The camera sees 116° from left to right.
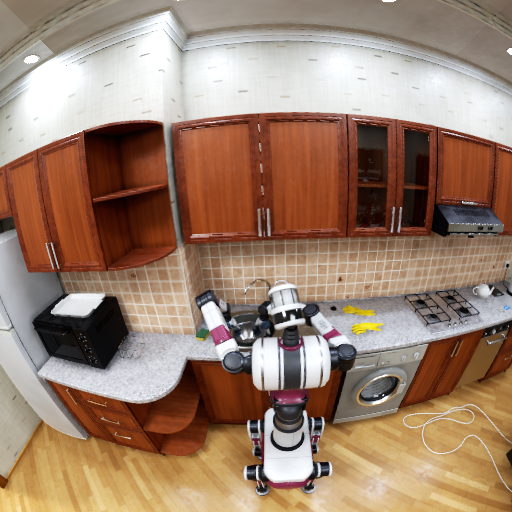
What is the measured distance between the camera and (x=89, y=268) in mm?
1138

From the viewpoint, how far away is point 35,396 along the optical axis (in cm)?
121.5

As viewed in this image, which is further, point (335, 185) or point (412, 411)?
point (412, 411)

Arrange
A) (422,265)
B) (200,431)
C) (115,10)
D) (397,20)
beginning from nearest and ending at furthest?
(115,10), (397,20), (200,431), (422,265)

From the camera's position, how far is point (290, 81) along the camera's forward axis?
1.37 meters

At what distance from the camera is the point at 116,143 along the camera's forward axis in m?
1.18

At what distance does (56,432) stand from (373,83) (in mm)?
3935

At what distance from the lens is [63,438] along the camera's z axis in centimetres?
139.8

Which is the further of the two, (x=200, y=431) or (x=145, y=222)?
(x=200, y=431)

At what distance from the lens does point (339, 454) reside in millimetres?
1437

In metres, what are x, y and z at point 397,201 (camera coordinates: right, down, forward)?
(0.845, -0.326, 1.324)

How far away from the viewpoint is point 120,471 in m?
1.26

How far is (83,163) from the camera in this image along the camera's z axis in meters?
0.94

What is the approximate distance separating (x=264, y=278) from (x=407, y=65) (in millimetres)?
1989

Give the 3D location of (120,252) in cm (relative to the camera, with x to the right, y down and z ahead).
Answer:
(-75.9, -2.0, 127.7)

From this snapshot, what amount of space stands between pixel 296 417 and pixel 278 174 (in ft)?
4.09

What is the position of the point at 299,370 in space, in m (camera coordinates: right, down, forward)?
(0.167, 0.441, 0.896)

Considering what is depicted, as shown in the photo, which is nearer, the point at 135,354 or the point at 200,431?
the point at 135,354

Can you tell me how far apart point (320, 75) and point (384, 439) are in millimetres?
2747

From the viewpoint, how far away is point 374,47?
1213 millimetres

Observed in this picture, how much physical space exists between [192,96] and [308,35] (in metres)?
0.90

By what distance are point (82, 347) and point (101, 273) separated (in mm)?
525

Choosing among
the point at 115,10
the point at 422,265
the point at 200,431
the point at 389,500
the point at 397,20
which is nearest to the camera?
the point at 115,10
